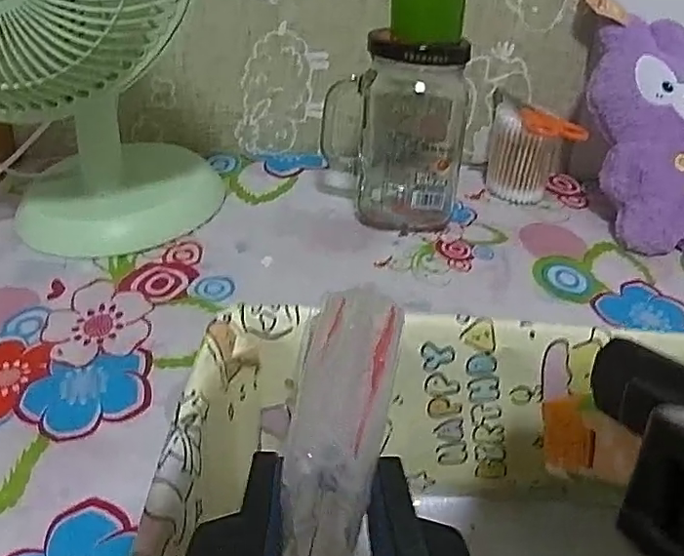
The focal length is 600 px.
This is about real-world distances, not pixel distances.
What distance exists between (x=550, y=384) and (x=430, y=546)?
132mm

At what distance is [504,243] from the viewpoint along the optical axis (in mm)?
438

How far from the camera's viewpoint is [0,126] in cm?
50.4

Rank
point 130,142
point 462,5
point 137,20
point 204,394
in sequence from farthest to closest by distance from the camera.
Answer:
1. point 130,142
2. point 462,5
3. point 137,20
4. point 204,394

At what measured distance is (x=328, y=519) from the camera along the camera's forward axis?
11.0 cm

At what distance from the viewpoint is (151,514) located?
13.0 cm

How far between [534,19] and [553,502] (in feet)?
1.40

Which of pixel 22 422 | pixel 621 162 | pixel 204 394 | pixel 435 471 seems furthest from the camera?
pixel 621 162

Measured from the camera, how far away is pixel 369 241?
16.94 inches

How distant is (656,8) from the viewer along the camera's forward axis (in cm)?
47.4

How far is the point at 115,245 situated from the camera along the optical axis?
0.40 m

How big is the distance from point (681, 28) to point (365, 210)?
355 millimetres

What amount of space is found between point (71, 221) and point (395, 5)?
270 millimetres

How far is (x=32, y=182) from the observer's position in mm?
449

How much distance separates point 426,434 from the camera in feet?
0.69

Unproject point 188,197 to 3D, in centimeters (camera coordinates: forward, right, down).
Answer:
(43.5, -11.3, -6.1)

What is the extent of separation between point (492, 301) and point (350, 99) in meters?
0.24

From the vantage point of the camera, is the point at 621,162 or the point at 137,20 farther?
the point at 621,162

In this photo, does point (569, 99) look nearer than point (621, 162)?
No

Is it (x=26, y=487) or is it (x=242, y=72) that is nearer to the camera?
(x=26, y=487)

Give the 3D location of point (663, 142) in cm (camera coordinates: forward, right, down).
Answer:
(42.3, 25.7, -11.1)

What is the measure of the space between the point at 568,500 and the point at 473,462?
0.05 meters

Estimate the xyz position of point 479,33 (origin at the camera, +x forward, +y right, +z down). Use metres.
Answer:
(0.497, 0.124, -0.219)
